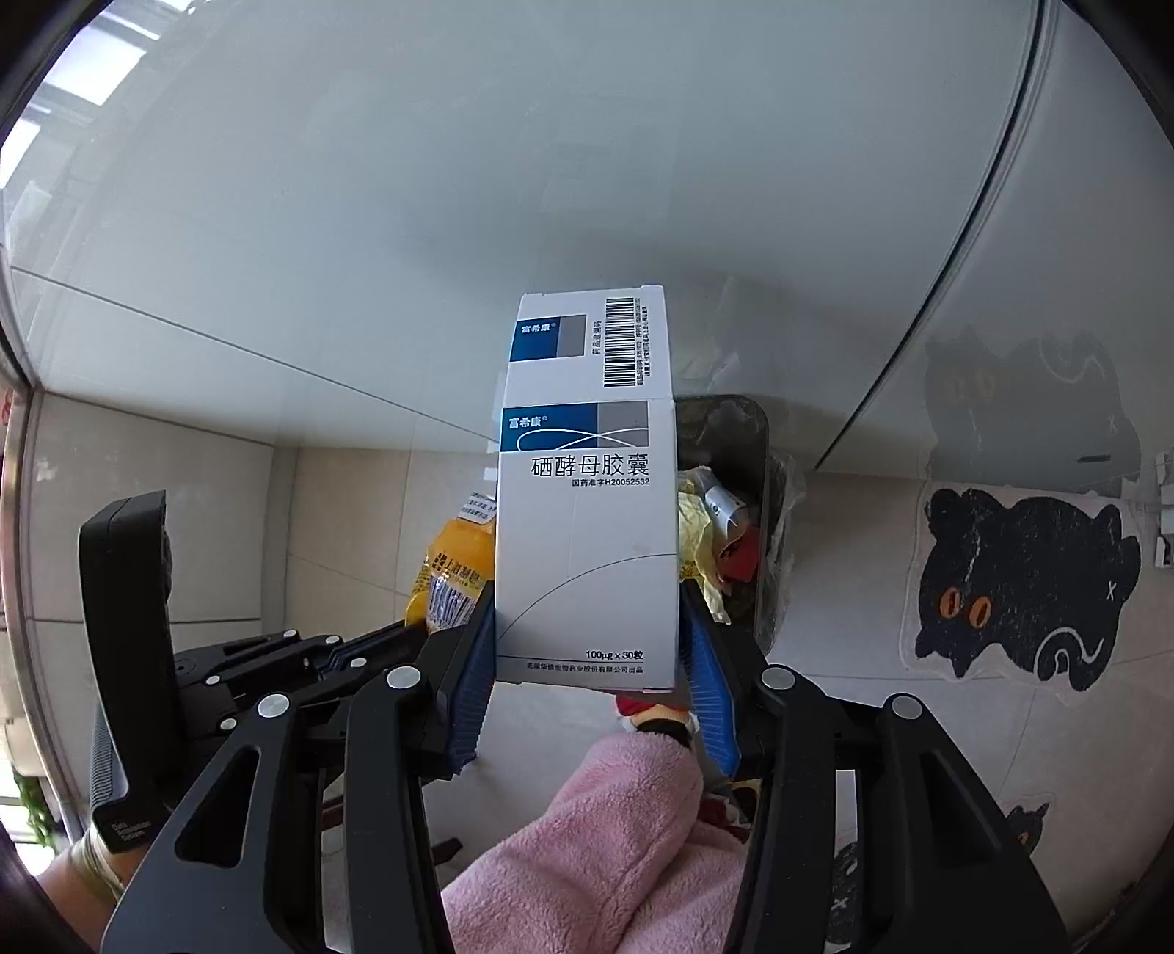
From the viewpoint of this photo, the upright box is 10.5 centimetres away.
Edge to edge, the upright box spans 4.4 centimetres.
